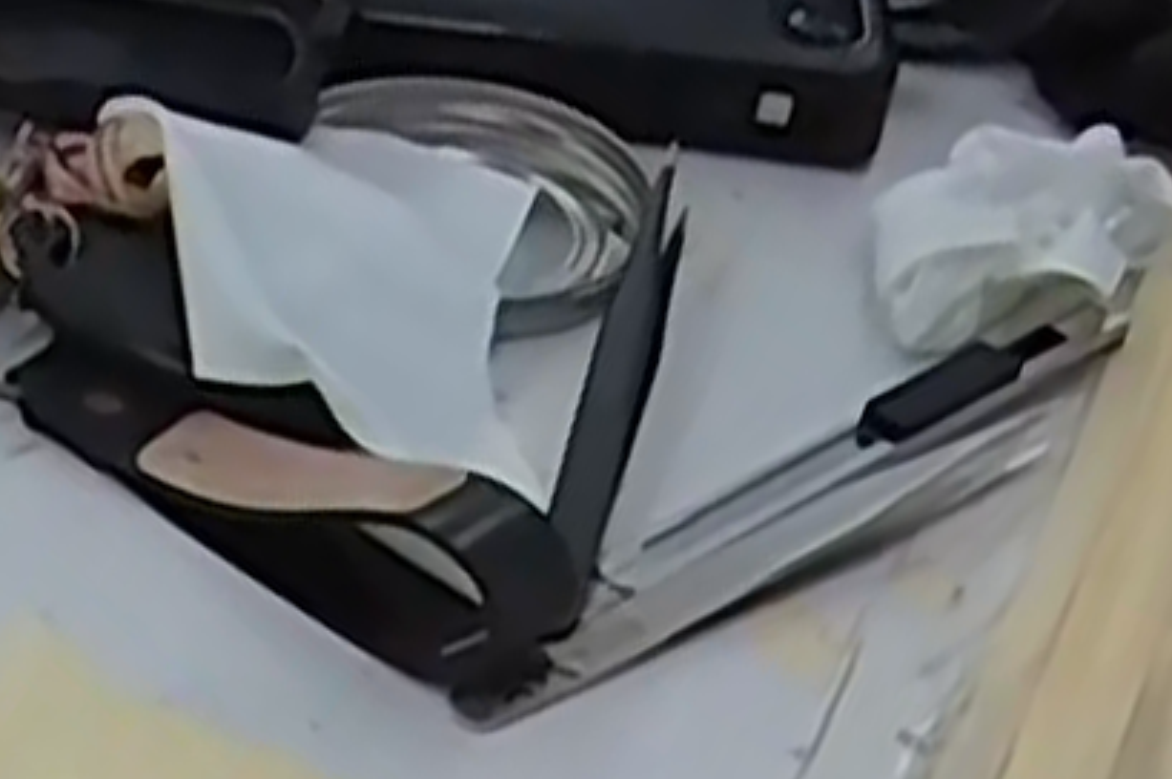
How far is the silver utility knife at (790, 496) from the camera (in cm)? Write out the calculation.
Edge pixels: (451, 697), (1052, 399)
True span across the line of sight ≈ 11.2 cm
Span in pixels = √((1052 - 451)² + (697 - 399)²) = 671 px
Focal length ≈ 2140 px
Depth = focal length · true span / span in pixels = 2140 · 11.2 / 671 = 35.7 cm
